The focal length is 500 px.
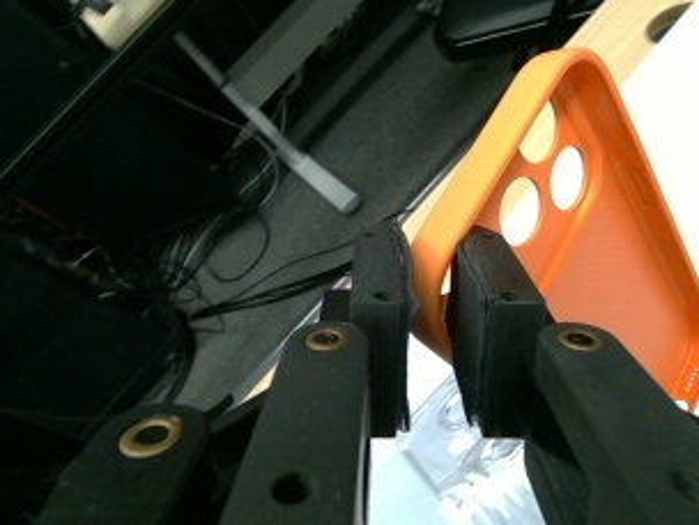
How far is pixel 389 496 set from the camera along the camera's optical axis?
318 millimetres

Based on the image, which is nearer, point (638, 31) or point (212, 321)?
point (638, 31)

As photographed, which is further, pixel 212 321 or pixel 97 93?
pixel 212 321

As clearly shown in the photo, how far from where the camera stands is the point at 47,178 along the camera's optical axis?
64.21 inches

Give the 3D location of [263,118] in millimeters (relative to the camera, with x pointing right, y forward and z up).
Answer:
(-259, 1565, 441)

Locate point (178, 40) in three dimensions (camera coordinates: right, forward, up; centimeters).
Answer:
(-44.6, 136.1, 58.4)

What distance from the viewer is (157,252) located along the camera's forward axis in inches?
75.86

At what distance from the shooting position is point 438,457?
0.309 meters

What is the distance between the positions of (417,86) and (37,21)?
1027 millimetres

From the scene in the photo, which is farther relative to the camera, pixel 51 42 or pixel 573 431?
pixel 51 42

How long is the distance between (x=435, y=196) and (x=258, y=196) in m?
1.429

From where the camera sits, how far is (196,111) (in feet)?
5.501

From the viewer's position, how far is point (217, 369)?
149.0 centimetres

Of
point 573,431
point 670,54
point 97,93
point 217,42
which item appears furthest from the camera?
point 217,42

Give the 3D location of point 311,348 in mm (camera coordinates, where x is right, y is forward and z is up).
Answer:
(-5, 72, -12)

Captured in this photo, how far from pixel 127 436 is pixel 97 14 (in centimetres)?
134.3

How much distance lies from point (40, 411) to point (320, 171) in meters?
0.997

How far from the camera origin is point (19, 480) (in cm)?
116.3

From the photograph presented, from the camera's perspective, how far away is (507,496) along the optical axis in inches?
10.89

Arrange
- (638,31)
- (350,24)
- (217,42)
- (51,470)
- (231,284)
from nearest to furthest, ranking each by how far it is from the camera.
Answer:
(638,31)
(51,470)
(217,42)
(231,284)
(350,24)

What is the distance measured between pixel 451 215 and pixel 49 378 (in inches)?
58.07

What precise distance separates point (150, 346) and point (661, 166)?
1.464 m

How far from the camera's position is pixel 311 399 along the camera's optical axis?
62 mm
